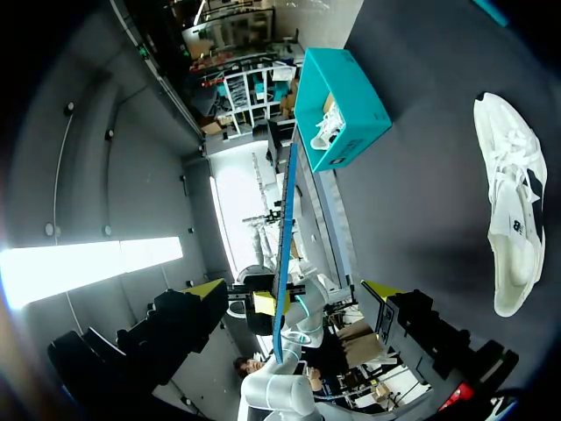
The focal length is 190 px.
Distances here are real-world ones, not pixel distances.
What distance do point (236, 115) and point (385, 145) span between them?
4.333m

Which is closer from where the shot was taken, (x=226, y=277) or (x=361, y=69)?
(x=361, y=69)

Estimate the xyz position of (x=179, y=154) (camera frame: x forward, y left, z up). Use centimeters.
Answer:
(433.6, 330.2, 175.1)

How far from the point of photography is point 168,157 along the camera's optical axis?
12.207ft

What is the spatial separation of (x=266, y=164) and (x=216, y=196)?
1.641 m

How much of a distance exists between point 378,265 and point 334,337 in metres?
0.981

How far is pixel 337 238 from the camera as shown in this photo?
4.116ft

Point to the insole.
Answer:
(285, 228)

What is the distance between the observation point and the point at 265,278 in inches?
11.83

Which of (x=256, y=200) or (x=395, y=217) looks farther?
(x=256, y=200)

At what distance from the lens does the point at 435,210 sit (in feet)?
1.039

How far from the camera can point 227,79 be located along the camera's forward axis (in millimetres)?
2382

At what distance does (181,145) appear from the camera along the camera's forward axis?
398.7 cm

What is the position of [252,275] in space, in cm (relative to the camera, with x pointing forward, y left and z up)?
(30.0, 7.3, -10.3)

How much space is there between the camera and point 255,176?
4812mm

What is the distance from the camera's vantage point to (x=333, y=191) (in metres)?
0.938

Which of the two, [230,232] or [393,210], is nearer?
[393,210]

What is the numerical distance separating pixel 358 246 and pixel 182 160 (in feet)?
18.109
